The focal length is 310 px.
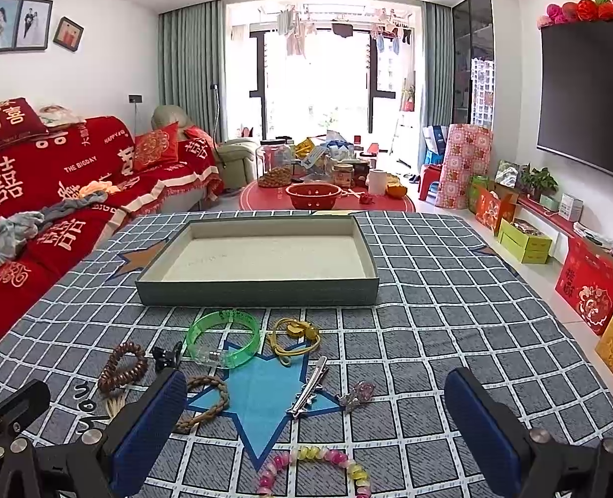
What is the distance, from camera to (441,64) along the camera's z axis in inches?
109.13

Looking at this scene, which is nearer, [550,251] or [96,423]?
[96,423]

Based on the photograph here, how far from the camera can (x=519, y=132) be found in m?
2.139

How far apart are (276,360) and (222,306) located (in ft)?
0.358

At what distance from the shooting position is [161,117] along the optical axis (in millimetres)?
2430

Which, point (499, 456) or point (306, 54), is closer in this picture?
point (499, 456)

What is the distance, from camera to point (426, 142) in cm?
304.8

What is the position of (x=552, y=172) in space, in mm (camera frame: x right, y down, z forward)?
(1887, -669, 1751)

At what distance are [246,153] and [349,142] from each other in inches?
50.72

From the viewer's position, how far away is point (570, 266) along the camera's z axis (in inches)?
46.32

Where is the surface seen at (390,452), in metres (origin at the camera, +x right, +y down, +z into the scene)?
(0.059, 0.140, 0.173)

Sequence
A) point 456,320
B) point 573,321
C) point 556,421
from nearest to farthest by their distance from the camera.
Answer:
1. point 556,421
2. point 456,320
3. point 573,321

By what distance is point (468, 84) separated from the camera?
2.525m

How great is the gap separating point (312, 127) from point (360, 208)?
3978 mm

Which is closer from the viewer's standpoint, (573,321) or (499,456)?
(499,456)

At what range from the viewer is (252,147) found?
2.730 meters

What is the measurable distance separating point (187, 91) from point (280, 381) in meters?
3.691

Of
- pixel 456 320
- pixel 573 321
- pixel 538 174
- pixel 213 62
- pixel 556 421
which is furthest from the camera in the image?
pixel 213 62

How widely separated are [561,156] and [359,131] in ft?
11.289

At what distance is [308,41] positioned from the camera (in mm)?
3831

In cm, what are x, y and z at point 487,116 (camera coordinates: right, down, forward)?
(161.7, -126.0, 225.5)

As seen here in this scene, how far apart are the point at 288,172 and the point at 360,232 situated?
97.3 centimetres

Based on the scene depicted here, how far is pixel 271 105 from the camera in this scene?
14.696 feet
